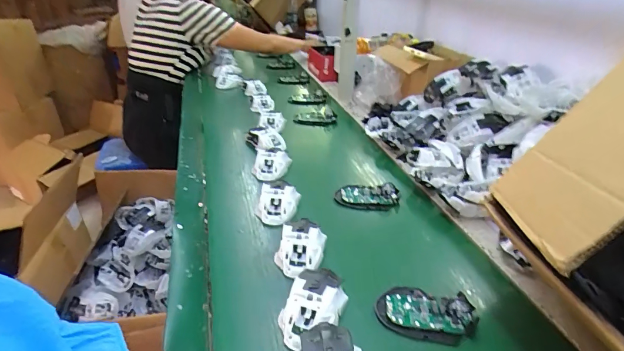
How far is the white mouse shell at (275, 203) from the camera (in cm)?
64.4
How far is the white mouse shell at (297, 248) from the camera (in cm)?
54.4
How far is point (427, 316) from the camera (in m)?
0.435
